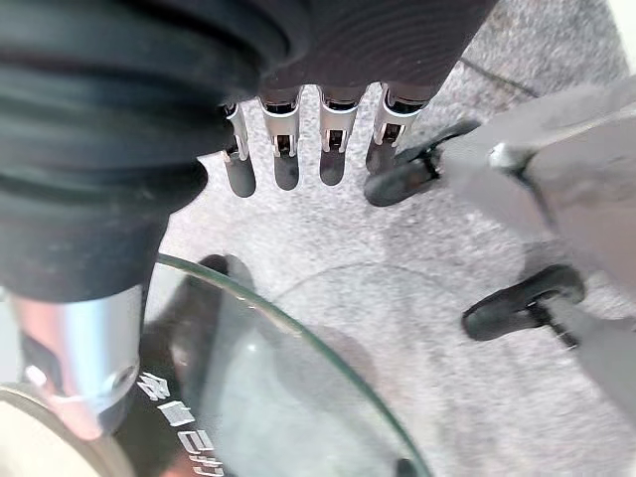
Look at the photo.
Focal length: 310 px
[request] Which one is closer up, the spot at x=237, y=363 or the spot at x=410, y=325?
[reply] The spot at x=237, y=363.
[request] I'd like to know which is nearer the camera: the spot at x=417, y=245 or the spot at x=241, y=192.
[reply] The spot at x=241, y=192.
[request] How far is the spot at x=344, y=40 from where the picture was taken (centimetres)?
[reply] ~6.5 centimeters.
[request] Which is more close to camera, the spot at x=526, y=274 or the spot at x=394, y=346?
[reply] The spot at x=526, y=274.
